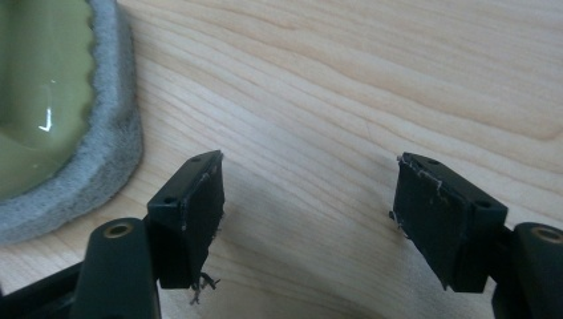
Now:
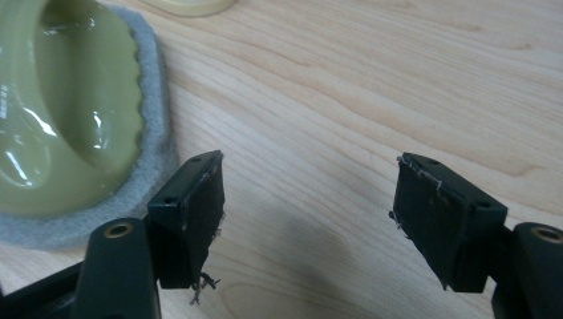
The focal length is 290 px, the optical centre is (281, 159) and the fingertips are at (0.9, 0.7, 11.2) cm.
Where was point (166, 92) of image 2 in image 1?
[130, 64]
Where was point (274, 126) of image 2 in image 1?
[254, 97]
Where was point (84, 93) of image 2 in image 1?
[20, 60]
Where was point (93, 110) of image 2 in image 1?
[29, 79]
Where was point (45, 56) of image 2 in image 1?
out of view
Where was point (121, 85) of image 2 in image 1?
[68, 53]
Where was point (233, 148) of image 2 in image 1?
[206, 123]
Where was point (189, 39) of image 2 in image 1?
[160, 8]
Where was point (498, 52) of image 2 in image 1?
[517, 1]
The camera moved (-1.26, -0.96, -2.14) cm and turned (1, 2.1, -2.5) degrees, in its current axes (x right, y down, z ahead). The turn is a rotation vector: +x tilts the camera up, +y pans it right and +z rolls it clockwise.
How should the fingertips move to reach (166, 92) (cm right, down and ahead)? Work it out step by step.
In image 1: (130, 64)
Lens distortion: small
Without the rotation = (130, 64) rotated by (-1, -2.1, 2.5) degrees = (121, 61)
Disparity in x = 121 - 166 = -45 px
Pixels from centre = 121 - 281 = -160 px
Depth = (focal length * move right - pixels from centre * move ahead) / disparity = (290 * (-1.26) - (-160) * (-2.14)) / (-45) = (-365.4 - 342.4) / (-45) = -707.8 / (-45) = 15.7 cm
Right of the camera = (x - centre x) * depth / focal length = (166 - 281) * 15.7 / 290 = -6.2 cm
Down from the camera = (y - centre y) * depth / focal length = (92 - 159) * 15.7 / 290 = -3.6 cm
From the fingertips = (right, down, depth) - fingertips = (-6.2, -3.6, 15.7) - (0.9, 0.7, 11.2) = (-7.1, -4.3, 4.5) cm
Between the fingers? no
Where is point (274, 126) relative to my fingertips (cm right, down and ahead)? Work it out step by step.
In image 1: (254, 97)
Lens distortion: small
Without the rotation = (254, 97) rotated by (-1, -2.1, 2.5) degrees = (246, 101)
Disparity in x = 246 - 274 = -28 px
Pixels from centre = 246 - 281 = -35 px
Depth = (focal length * move right - pixels from centre * move ahead) / disparity = (290 * (-1.26) - (-35) * (-2.14)) / (-28) = (-365.4 - 74.9) / (-28) = -440.3 / (-28) = 15.7 cm
Right of the camera = (x - centre x) * depth / focal length = (274 - 281) * 15.7 / 290 = -0.4 cm
Down from the camera = (y - centre y) * depth / focal length = (126 - 159) * 15.7 / 290 = -1.8 cm
From the fingertips = (right, down, depth) - fingertips = (-0.4, -1.8, 15.7) - (0.9, 0.7, 11.2) = (-1.3, -2.5, 4.5) cm
Between the fingers? no
